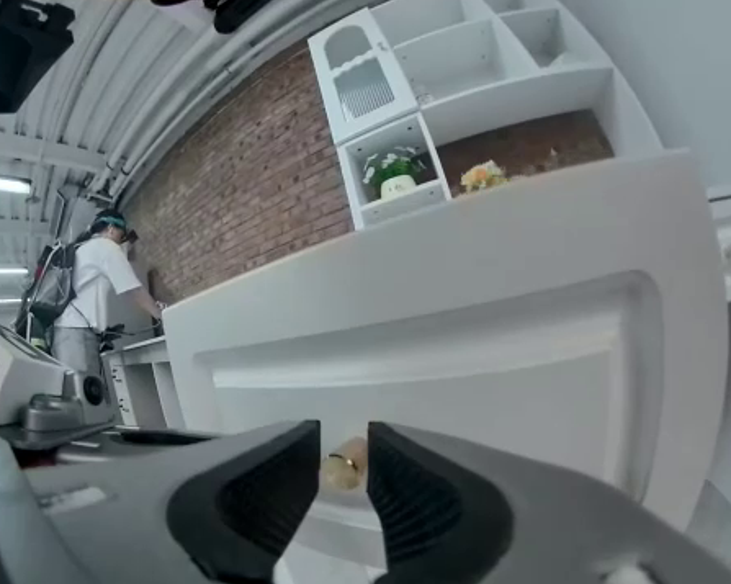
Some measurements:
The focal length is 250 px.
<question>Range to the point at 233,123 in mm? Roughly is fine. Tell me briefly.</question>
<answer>1381mm or so.</answer>
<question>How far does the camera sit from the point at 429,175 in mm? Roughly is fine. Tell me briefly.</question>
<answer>Estimated at 900mm.</answer>
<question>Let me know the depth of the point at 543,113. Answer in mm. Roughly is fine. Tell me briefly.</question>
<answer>Roughly 711mm.</answer>
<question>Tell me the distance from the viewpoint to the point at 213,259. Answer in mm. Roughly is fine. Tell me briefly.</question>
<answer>Its depth is about 1432mm.</answer>
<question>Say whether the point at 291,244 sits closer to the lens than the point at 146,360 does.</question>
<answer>no</answer>
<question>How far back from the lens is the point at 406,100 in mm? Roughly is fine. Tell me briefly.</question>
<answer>660mm.</answer>
